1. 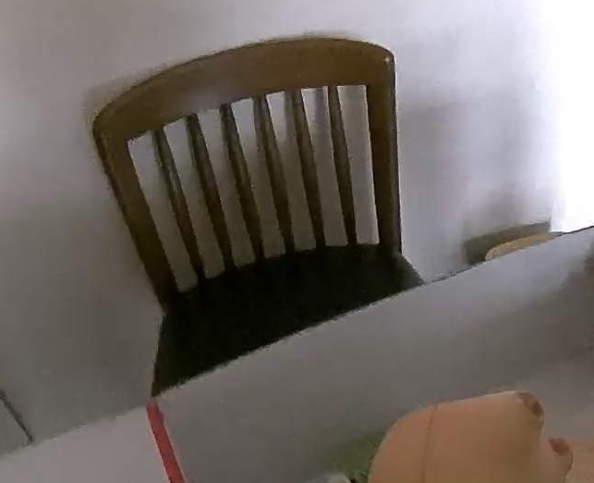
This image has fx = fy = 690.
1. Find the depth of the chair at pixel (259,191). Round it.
113 centimeters.
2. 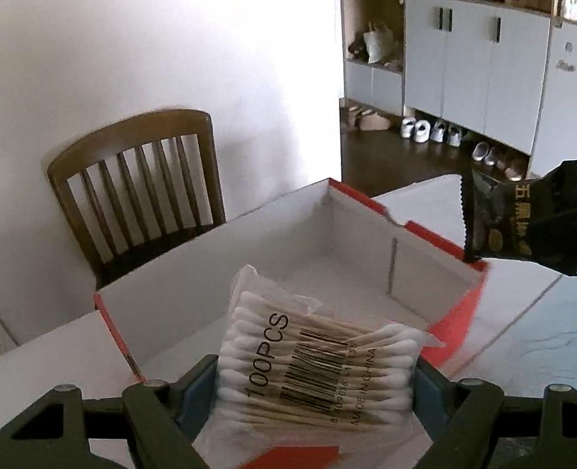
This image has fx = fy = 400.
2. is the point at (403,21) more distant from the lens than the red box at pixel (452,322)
Yes.
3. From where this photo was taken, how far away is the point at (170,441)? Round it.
7 centimeters.
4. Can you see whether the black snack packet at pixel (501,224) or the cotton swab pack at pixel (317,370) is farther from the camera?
The black snack packet.
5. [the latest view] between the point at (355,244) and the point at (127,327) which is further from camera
The point at (355,244).
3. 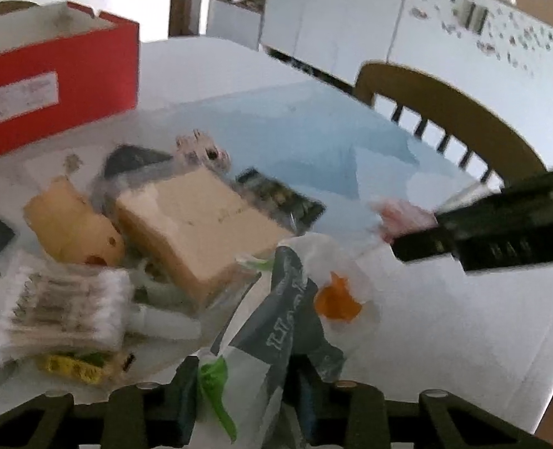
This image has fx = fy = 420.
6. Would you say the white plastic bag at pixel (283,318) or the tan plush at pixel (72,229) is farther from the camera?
The tan plush.
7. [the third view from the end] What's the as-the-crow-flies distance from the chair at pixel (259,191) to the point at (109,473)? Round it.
73 centimeters.
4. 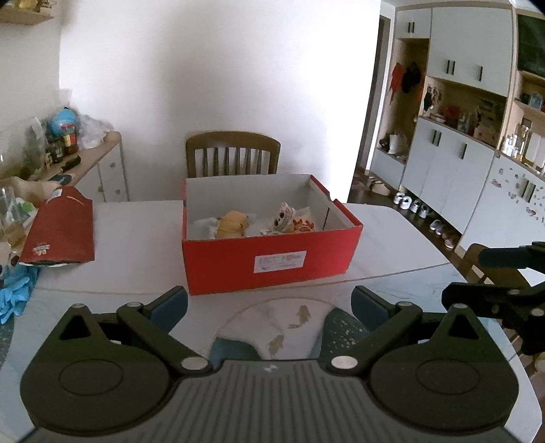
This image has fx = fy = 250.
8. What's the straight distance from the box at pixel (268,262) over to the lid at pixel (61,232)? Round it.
43 centimeters.
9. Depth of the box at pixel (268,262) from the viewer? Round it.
39 centimeters.
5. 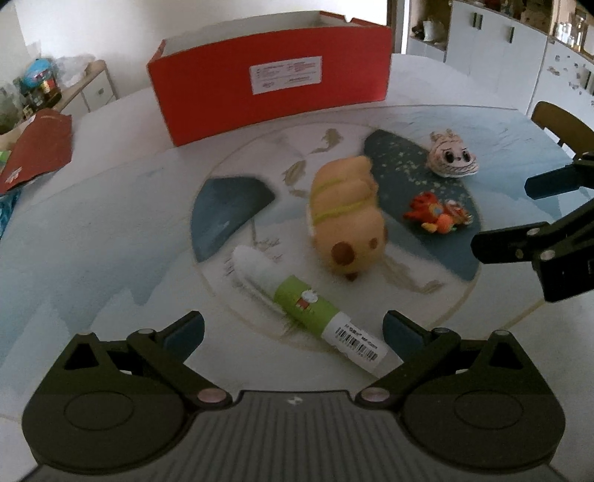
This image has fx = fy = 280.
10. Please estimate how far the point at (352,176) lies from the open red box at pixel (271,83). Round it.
18 centimeters.
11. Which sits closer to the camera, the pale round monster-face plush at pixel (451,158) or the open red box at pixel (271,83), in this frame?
The pale round monster-face plush.
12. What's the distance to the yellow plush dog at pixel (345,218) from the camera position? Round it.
16 centimeters.
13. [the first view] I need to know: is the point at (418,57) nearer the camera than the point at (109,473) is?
No.
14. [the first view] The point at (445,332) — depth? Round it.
38 centimeters.
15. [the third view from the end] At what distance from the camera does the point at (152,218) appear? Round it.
26 centimeters.
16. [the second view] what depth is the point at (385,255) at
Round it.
42 centimeters.
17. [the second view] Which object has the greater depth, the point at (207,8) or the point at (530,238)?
The point at (207,8).
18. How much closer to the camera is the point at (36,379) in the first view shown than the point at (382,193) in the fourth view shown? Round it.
142 centimeters.
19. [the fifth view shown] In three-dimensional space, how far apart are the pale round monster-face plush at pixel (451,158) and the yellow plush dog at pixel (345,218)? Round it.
15 centimeters.
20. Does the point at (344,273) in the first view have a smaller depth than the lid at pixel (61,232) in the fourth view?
No.
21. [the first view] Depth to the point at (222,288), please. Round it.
112 centimeters.
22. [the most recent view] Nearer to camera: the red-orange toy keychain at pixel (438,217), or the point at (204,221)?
The red-orange toy keychain at pixel (438,217).
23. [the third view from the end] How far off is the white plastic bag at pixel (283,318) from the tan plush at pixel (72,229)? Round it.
17 centimeters.
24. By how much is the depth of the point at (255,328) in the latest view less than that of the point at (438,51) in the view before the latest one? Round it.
139 centimeters.
